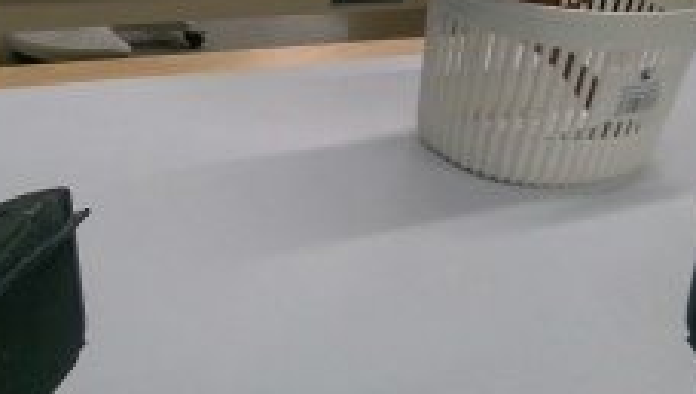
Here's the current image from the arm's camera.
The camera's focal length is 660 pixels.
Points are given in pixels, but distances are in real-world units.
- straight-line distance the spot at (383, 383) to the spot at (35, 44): 77.6in
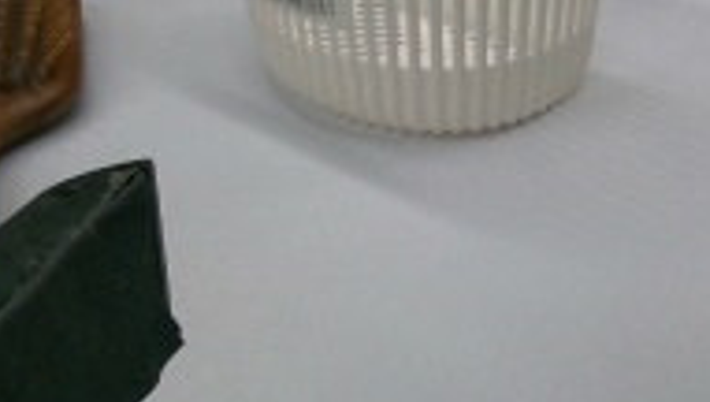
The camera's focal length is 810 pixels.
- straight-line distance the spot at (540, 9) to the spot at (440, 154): 2.5in
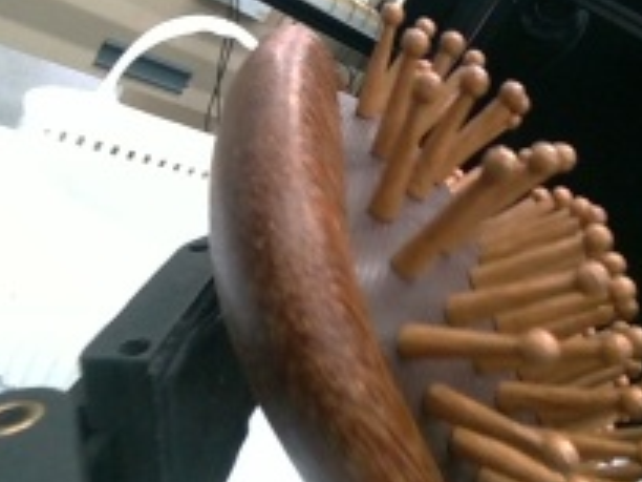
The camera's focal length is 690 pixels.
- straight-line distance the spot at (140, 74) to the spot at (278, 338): 64.2in
